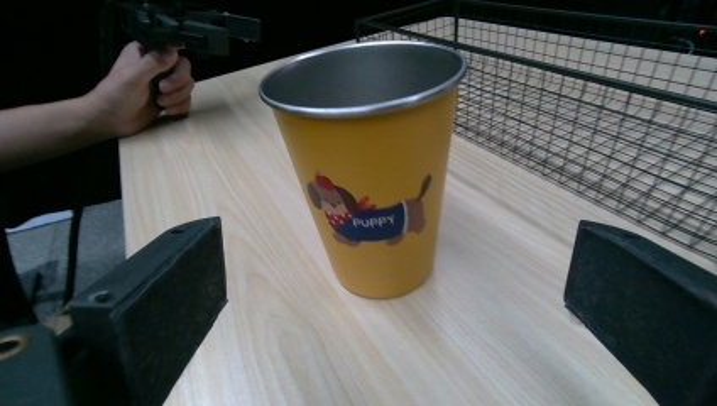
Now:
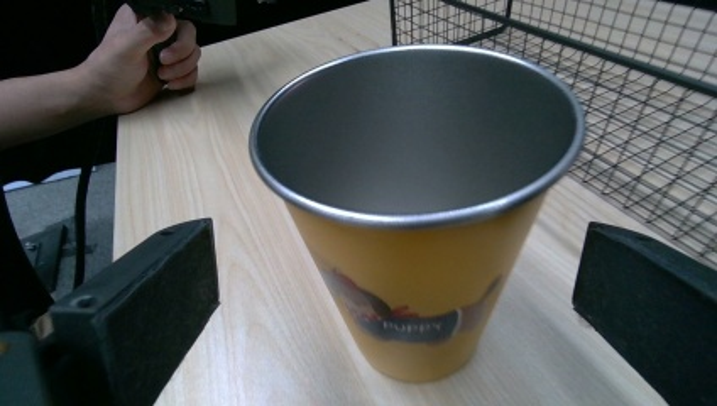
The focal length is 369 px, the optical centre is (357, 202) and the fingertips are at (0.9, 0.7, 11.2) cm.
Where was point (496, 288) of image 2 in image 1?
[430, 189]
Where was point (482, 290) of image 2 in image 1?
[419, 185]
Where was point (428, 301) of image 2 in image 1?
[382, 192]
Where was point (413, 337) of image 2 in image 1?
[376, 233]
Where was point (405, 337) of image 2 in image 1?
[370, 234]
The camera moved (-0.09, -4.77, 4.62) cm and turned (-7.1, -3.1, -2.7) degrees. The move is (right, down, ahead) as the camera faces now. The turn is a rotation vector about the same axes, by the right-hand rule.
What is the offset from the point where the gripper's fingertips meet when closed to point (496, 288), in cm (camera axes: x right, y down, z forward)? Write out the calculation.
Same point in image 1: (430, 189)
Lens distortion: small
With the camera's turn undone = (430, 189) rotated by (7.1, 3.1, 2.7) degrees = (454, 146)
Shift in y = 146 - 288 = -142 px
Pixels from centre = 146 - 202 = -56 px
Depth = (focal length * move down - pixels from centre * move ahead) / shift = (369 * (-4.77) - (-56) * 4.62) / (-142) = (-1760.13 - (-258.72)) / (-142) = -1501.41 / (-142) = 10.6 cm
Right of the camera = (x - centre x) * depth / focal length = (496 - 357) * 10.6 / 369 = 4.0 cm
Down from the camera = (y - centre y) * depth / focal length = (288 - 202) * 10.6 / 369 = 2.5 cm
Offset = (right, down, depth) - fingertips = (4.0, 2.5, 10.6) - (0.9, 0.7, 11.2) = (3.1, 1.8, -0.6) cm
Between the fingers? maybe
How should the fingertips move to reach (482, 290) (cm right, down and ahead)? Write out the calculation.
Same point in image 1: (419, 185)
Lens distortion: small
With the camera's turn undone = (419, 185) rotated by (7.1, 3.1, 2.7) degrees = (443, 142)
Shift in y = 142 - 290 = -148 px
Pixels from centre = 142 - 202 = -60 px
Depth = (focal length * move down - pixels from centre * move ahead) / shift = (369 * (-4.77) - (-60) * 4.62) / (-148) = (-1760.13 - (-277.2)) / (-148) = -1482.93 / (-148) = 10.0 cm
Right of the camera = (x - centre x) * depth / focal length = (482 - 357) * 10.0 / 369 = 3.4 cm
Down from the camera = (y - centre y) * depth / focal length = (290 - 202) * 10.0 / 369 = 2.4 cm
Offset = (right, down, depth) - fingertips = (3.4, 2.4, 10.0) - (0.9, 0.7, 11.2) = (2.5, 1.7, -1.2) cm
Between the fingers? maybe
